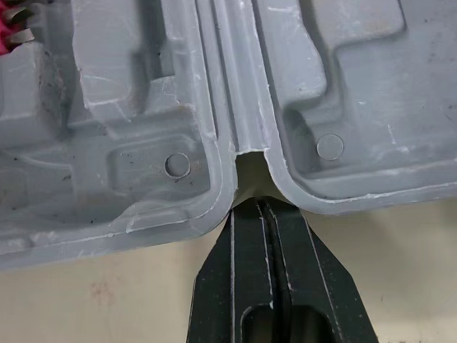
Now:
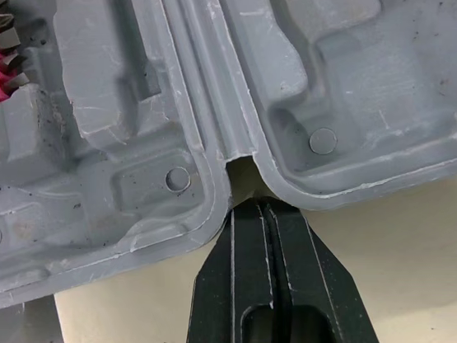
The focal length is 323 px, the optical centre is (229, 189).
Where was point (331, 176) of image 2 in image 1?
moved
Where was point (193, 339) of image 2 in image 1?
on the gripper
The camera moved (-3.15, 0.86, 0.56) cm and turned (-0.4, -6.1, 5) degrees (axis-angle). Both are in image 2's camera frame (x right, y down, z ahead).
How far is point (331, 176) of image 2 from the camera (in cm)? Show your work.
Same point in image 1: it moved, so can't triangulate
Depth ≈ 7.9 cm
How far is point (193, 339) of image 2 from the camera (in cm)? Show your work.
Same point in image 1: it moves with the camera, so can't triangulate
Depth ≈ 5.4 cm
